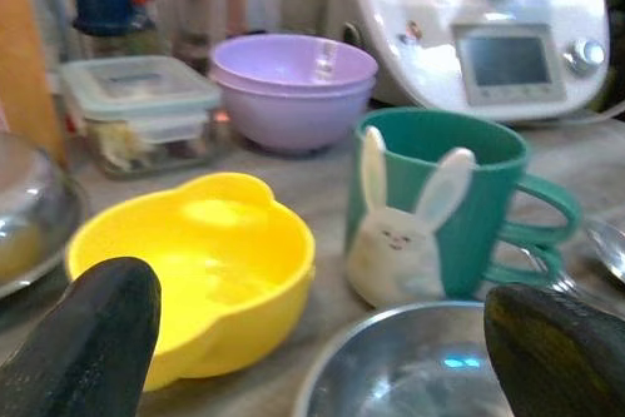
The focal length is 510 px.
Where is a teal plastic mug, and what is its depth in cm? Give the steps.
Pixel: (426, 209)
Edges: (348, 207), (578, 207)
Size in the image = 578 - 348 = 230 px
Physical size ~ 10.0 cm
Depth = focal length * physical size / size in the image = 510 * 10.0 / 230 = 22.2 cm
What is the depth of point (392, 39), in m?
0.467
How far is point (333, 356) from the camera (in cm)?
19.9
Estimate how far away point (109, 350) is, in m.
0.072
